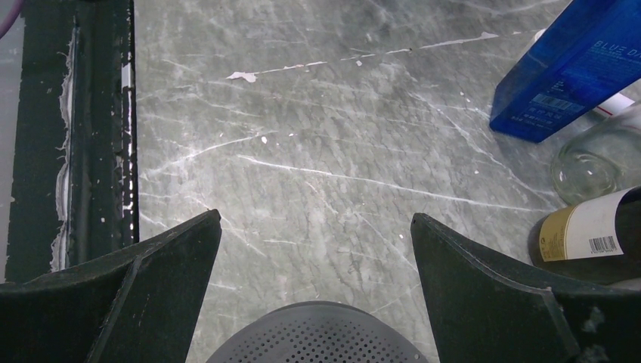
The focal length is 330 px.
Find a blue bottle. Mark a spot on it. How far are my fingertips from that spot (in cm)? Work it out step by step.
Where the fingertips would meet: pixel (313, 221), depth ~ 14.9 cm
Blue bottle: pixel (580, 64), depth ~ 24.4 cm
Ahead = object depth - fingertip depth = 24.4 - 14.9 = 9.5 cm
Right of the fingertips ~ 19.7 cm
Down from the fingertips ~ -10.5 cm
Straight-line distance = sqrt(ahead**2 + right**2 + down**2) = sqrt(9.5**2 + 19.7**2 + (-10.5)**2) = 24.3 cm
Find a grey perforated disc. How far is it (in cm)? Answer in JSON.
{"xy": [319, 332], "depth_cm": 23.2}
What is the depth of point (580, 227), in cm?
25.2
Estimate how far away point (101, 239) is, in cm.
31.4
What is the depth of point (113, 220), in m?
0.319
